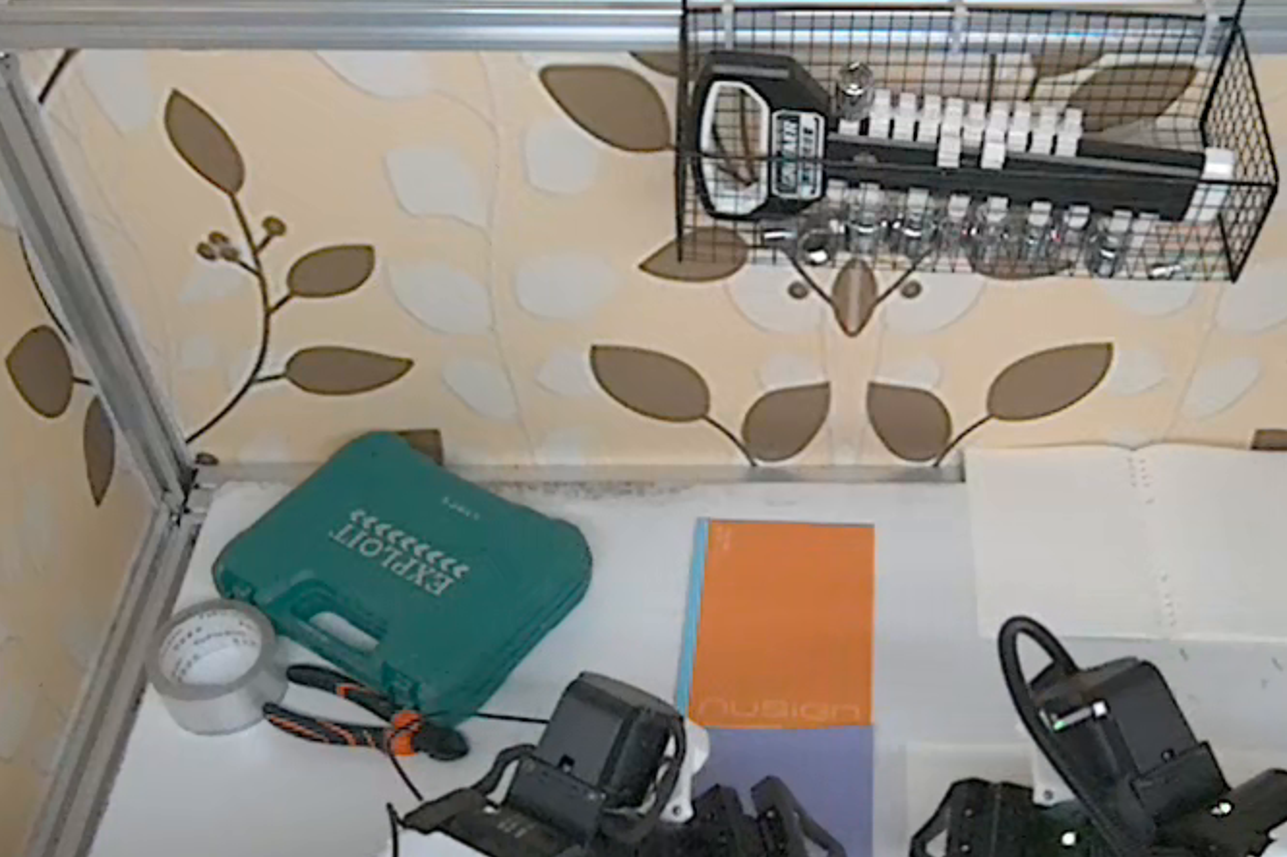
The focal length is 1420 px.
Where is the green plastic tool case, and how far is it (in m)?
(380, 565), 1.106 m
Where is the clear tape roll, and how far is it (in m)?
(219, 664), 1.103 m
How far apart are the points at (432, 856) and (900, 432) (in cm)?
71.3
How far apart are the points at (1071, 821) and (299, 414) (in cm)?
76.9
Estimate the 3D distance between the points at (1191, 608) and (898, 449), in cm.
29.1
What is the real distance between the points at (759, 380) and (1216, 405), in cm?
38.9
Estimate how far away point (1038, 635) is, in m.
0.812
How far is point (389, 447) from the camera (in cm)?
119.5
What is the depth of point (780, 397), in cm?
120.9
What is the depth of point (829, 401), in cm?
121.5
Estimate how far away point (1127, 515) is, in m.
1.202
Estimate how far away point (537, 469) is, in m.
1.274
